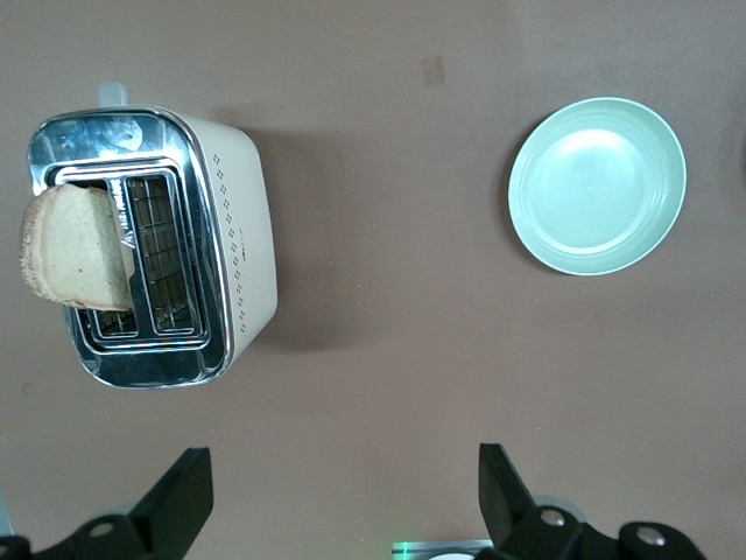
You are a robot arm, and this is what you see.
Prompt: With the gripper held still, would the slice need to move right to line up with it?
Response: yes

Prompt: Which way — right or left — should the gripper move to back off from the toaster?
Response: right

